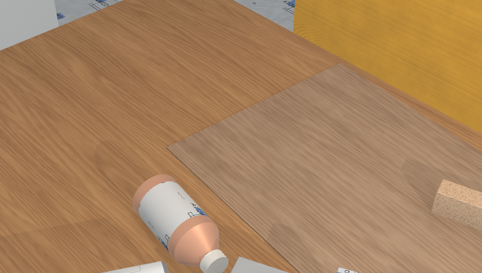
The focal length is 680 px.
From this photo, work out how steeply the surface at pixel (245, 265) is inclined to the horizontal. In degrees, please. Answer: 0
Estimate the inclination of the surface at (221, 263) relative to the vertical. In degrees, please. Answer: 0
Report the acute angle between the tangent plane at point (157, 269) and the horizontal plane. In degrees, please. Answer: 12
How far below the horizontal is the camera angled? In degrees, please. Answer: 40
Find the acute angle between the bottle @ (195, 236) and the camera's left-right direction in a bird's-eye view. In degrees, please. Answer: 54
